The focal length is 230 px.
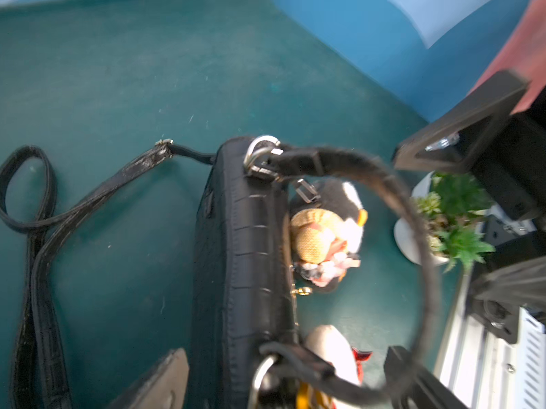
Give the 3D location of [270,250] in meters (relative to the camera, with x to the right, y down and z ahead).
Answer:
(-0.001, 0.022, 0.112)

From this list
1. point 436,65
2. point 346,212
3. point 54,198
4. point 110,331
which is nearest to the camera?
point 346,212

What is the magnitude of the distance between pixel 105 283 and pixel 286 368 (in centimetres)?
19.2

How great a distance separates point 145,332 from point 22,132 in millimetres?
232

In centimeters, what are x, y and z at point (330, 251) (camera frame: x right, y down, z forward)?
(4.3, 3.3, 16.4)

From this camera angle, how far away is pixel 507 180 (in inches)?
5.83

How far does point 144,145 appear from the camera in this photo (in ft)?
0.909

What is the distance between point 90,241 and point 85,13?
334 mm

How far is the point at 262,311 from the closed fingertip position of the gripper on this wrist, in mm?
16

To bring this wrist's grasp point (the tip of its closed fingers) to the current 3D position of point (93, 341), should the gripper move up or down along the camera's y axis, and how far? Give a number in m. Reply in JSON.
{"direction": "down", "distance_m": 0.047}

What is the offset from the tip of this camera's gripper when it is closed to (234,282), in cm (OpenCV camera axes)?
(-2.4, -2.0, 1.3)

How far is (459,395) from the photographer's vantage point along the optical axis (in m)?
0.220

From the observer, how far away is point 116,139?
0.895ft

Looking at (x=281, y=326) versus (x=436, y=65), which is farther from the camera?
(x=436, y=65)

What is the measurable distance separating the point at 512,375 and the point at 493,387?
0.125 feet

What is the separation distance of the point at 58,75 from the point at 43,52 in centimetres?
4.1

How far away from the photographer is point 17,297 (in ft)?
0.619

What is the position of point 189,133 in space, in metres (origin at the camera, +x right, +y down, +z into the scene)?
(-0.104, -0.083, 0.300)

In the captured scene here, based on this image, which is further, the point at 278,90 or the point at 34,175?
the point at 278,90

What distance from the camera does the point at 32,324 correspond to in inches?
7.02

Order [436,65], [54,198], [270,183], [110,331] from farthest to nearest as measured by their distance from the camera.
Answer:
[436,65] → [54,198] → [110,331] → [270,183]

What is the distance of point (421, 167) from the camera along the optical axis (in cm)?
15.4

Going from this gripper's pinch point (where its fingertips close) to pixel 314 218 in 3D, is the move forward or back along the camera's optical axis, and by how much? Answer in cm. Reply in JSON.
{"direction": "forward", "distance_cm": 7.1}

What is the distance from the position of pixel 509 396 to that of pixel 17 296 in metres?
0.484

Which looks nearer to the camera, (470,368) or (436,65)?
(470,368)

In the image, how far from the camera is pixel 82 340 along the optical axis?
0.185 m

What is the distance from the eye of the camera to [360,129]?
38.5cm
